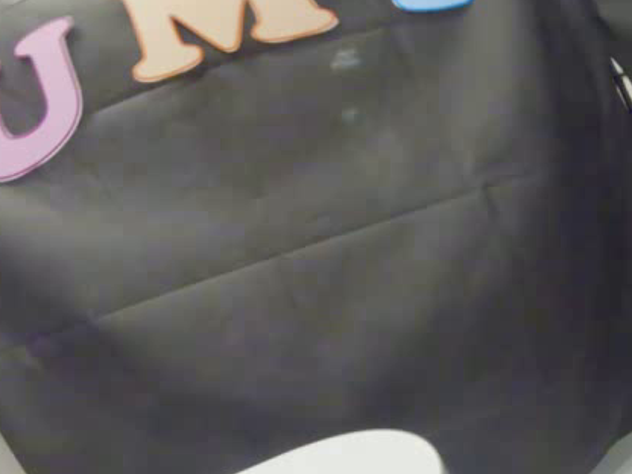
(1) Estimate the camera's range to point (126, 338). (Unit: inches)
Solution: ~29.8 inches
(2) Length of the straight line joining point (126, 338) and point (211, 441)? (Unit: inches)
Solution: ~9.5 inches
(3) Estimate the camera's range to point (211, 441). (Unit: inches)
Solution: ~29.0 inches
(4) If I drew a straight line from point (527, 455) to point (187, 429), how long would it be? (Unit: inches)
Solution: ~24.0 inches
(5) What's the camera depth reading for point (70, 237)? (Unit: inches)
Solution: ~30.3 inches
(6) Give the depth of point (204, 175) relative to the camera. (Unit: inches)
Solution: ~31.6 inches
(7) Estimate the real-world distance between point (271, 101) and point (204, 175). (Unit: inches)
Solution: ~7.2 inches
